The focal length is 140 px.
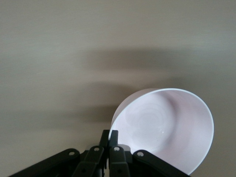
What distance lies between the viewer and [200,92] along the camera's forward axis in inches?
9.21

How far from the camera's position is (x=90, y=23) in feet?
0.645

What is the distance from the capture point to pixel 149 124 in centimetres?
18.9

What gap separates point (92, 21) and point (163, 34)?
104mm

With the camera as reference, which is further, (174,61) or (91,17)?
(174,61)

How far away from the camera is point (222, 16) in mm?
210

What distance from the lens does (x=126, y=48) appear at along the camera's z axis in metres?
0.209

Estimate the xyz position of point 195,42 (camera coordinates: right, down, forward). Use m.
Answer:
(0.116, -0.072, 0.215)

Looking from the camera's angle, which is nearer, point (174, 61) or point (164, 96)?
point (164, 96)

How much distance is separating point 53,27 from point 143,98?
155 millimetres

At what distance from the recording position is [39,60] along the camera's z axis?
7.95 inches

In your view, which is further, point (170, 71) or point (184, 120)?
point (170, 71)

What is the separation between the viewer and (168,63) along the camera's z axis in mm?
219

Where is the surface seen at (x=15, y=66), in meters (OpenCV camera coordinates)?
(-0.147, -0.034, 0.201)

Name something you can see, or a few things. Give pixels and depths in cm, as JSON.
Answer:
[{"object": "pink bowl", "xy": [166, 129], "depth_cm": 19.0}]

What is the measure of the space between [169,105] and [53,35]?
0.183 metres

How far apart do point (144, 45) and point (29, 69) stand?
6.70 inches

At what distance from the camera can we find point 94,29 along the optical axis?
199 millimetres
